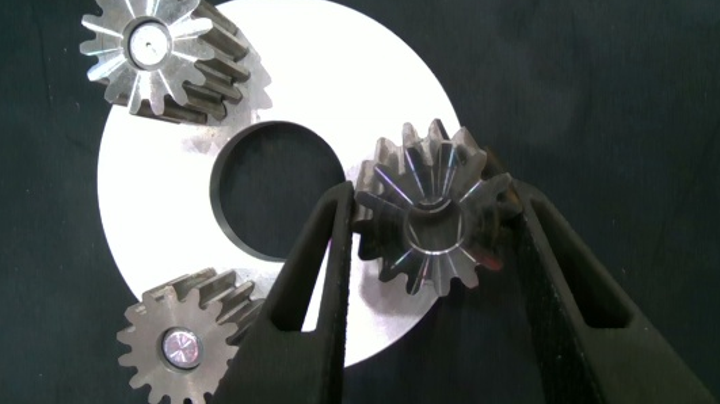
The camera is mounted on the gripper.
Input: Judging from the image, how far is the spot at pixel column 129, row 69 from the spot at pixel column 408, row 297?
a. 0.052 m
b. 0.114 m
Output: b.
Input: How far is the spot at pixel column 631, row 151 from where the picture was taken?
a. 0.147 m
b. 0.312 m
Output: a.
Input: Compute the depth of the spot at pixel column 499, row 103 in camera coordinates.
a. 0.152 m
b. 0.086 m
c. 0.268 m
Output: a.
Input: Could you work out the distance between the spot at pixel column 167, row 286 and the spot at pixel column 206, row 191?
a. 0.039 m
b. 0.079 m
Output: a.
